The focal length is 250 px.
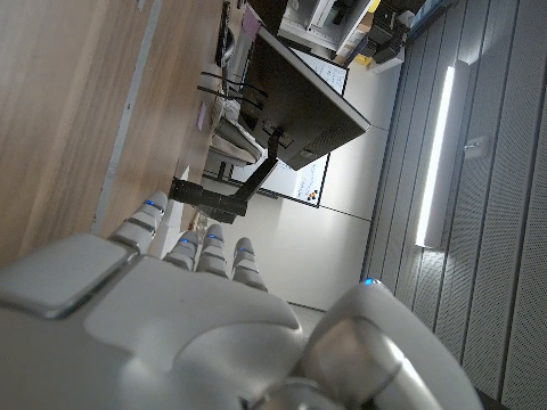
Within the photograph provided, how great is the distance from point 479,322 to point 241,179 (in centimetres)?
171.2

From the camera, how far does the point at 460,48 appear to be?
198.0cm

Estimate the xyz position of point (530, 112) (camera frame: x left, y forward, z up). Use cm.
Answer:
(-134.6, 140.0, 44.9)

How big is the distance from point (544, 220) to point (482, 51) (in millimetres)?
1179

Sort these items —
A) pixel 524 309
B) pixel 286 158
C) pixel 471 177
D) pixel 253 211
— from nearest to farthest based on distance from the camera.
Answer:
pixel 286 158, pixel 524 309, pixel 471 177, pixel 253 211

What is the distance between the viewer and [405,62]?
8.633 feet

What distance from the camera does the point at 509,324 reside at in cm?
123.8

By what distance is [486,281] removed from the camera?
138.9 centimetres

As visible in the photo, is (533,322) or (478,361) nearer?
(533,322)

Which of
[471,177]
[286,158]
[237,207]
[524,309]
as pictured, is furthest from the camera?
[471,177]

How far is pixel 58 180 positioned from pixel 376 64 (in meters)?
2.846

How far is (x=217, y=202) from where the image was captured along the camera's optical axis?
1.877ft

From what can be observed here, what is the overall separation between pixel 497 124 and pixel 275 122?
1.466 m

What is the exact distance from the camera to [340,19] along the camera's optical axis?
2313mm

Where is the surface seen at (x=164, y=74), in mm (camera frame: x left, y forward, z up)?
(143, 327, 157)

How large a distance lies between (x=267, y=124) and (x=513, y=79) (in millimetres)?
1563

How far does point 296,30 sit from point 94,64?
2464mm

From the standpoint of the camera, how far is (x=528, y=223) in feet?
4.184

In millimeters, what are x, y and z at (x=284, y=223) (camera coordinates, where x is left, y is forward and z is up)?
(-95, 2353, -164)

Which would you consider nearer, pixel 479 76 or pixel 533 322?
pixel 533 322

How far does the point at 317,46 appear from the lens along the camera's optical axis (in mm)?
2340

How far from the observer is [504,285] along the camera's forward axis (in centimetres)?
130.3
